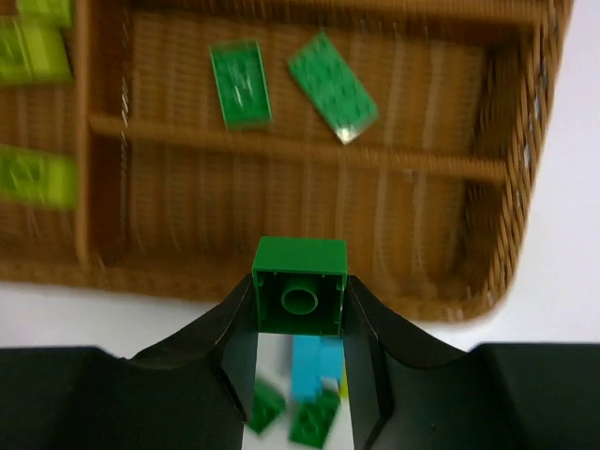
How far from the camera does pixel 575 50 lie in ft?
0.858

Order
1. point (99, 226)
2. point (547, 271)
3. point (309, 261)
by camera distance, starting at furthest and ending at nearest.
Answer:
1. point (547, 271)
2. point (99, 226)
3. point (309, 261)

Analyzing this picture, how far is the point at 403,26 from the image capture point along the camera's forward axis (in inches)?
9.24

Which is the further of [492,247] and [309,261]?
[492,247]

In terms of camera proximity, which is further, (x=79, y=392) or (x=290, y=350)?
(x=290, y=350)

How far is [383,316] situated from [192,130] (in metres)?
0.170

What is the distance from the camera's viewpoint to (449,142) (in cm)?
26.9

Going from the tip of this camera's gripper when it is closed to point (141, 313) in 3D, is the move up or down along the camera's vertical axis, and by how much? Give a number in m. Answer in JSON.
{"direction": "down", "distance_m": 0.047}

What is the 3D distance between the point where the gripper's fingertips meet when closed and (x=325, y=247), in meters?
0.020

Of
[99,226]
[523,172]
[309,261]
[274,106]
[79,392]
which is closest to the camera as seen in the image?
[79,392]

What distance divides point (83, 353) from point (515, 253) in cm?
24.4

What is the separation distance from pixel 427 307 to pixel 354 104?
5.75 inches

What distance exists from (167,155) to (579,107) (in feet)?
1.005

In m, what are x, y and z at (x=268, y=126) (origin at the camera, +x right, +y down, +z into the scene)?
(-0.027, -0.075, 0.266)

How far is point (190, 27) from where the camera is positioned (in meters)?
0.254

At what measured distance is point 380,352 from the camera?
7.5cm

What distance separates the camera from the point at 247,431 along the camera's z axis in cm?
31.9

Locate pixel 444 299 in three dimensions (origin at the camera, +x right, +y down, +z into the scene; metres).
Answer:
(0.092, 0.047, 0.246)

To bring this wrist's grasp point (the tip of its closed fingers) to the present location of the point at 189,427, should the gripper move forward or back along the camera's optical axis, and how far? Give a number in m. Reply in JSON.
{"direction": "back", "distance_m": 0.088}

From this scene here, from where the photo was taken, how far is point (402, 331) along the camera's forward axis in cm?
8.7

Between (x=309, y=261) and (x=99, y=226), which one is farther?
(x=99, y=226)

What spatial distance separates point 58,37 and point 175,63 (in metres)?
0.075

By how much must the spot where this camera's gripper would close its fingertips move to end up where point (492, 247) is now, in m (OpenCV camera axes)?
(0.121, -0.010, 0.085)

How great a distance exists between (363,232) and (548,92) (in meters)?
0.145

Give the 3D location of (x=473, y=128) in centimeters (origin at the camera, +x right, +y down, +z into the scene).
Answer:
(12.2, -7.3, 26.7)

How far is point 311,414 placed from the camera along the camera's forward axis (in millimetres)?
295

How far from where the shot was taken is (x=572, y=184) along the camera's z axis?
28.0 centimetres
